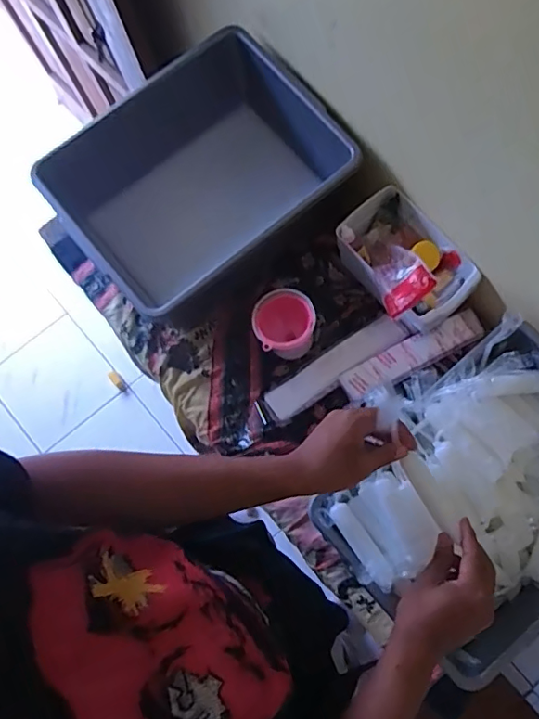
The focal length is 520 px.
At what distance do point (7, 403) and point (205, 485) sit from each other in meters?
1.271

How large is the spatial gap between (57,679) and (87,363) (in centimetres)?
138.5

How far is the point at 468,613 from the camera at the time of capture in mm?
431

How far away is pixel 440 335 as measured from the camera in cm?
75.3

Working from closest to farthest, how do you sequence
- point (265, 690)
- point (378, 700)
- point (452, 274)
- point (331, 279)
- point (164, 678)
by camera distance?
1. point (164, 678)
2. point (265, 690)
3. point (378, 700)
4. point (452, 274)
5. point (331, 279)

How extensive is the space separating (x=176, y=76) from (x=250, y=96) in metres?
0.117

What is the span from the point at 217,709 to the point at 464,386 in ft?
1.446

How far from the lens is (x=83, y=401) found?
5.043 ft

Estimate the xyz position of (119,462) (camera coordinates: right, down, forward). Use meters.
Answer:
(-0.131, 0.095, 0.475)

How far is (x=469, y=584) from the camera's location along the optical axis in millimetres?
449

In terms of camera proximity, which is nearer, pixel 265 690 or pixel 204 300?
pixel 265 690

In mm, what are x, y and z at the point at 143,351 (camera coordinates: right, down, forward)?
(-188, -4, 845)

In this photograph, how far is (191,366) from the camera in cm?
83.3

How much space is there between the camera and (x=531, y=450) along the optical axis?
62.6 cm

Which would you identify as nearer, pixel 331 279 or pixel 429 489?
pixel 429 489

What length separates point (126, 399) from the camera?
4.958 ft

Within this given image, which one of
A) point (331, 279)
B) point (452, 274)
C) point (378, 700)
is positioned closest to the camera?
point (378, 700)

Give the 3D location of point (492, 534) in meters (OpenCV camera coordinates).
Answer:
(0.267, 0.210, 0.568)

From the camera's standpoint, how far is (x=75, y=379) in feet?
5.166

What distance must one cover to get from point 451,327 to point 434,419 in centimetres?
20.4

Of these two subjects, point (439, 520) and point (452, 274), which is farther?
point (452, 274)

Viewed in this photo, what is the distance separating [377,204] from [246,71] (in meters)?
0.293

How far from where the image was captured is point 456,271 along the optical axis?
751 millimetres
